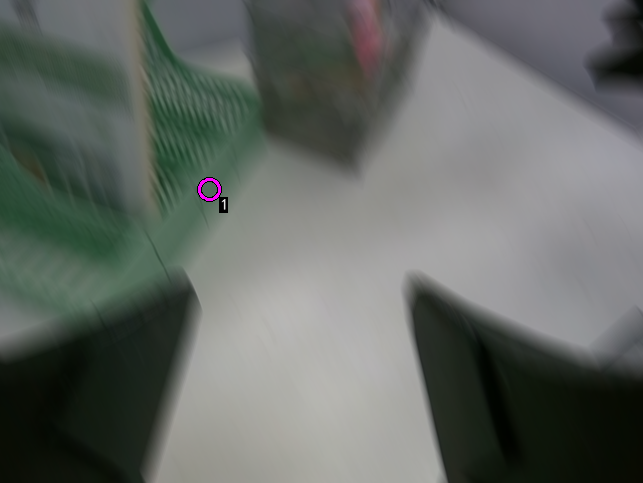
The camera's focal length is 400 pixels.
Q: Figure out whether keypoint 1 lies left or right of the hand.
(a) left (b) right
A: a
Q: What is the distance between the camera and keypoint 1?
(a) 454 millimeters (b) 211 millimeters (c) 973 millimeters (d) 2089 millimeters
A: a
